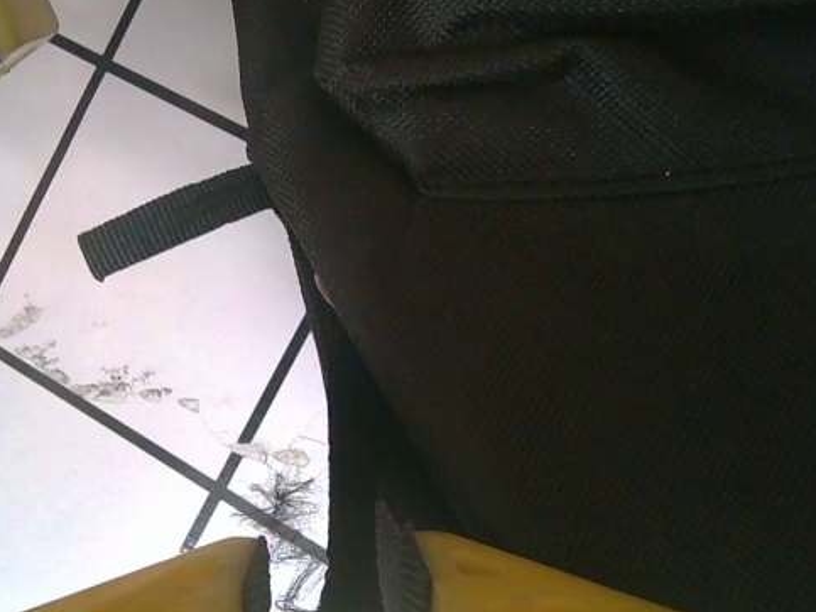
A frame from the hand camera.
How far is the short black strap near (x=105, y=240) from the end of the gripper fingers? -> That's about 14.7 cm.
